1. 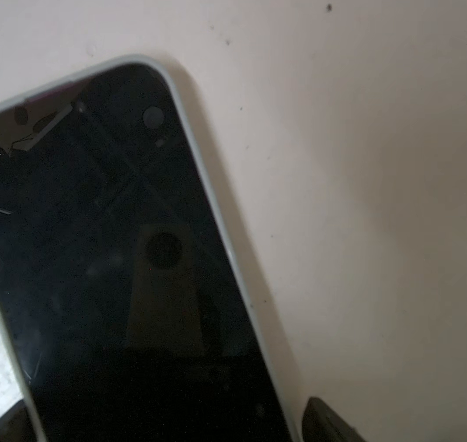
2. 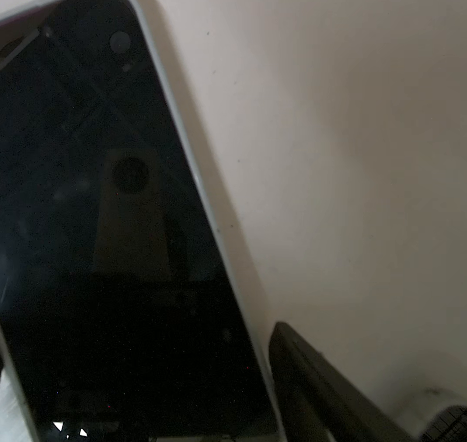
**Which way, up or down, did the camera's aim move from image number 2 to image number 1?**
Up.

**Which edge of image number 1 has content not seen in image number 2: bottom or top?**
Top.

